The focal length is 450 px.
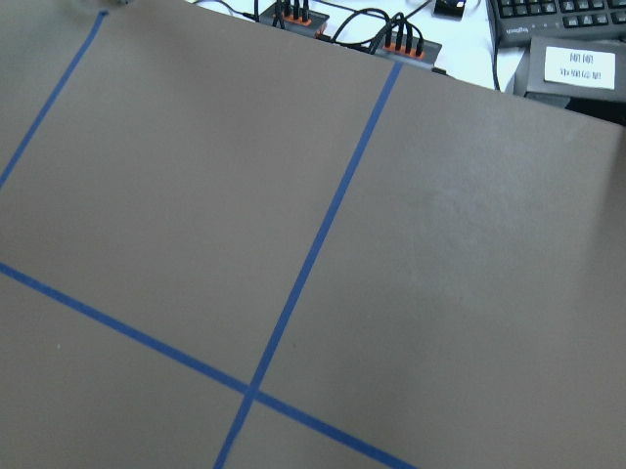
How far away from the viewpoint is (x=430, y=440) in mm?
414

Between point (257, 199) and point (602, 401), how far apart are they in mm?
388

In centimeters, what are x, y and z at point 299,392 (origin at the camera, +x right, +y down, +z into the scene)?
(-1.3, 15.6, 44.0)

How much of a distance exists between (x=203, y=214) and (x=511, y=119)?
35.7 centimetres

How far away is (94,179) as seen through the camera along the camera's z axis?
0.540 metres

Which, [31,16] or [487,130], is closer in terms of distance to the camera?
[487,130]

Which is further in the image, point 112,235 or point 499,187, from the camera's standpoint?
point 112,235

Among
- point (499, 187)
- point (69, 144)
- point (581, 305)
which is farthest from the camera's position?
point (69, 144)

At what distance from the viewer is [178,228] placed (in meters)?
0.508

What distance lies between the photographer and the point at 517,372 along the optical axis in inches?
16.59

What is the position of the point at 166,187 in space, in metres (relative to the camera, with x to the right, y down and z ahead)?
(-0.170, -0.053, 0.525)

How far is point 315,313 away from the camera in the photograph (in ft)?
1.513

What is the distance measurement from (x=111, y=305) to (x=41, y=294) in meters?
0.086

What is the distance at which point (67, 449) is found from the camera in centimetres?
45.0

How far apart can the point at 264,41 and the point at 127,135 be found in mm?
206

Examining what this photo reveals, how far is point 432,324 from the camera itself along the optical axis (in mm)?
444

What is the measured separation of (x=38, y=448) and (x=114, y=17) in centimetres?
53.5

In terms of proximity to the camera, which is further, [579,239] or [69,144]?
[69,144]

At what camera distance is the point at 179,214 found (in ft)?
1.682

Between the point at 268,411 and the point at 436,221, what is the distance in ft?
0.843

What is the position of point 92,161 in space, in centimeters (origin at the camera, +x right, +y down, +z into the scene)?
(-26.8, -8.7, 54.8)

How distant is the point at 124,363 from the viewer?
0.469m

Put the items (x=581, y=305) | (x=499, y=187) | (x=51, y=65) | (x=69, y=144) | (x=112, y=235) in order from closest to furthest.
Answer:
(x=581, y=305) < (x=499, y=187) < (x=112, y=235) < (x=69, y=144) < (x=51, y=65)
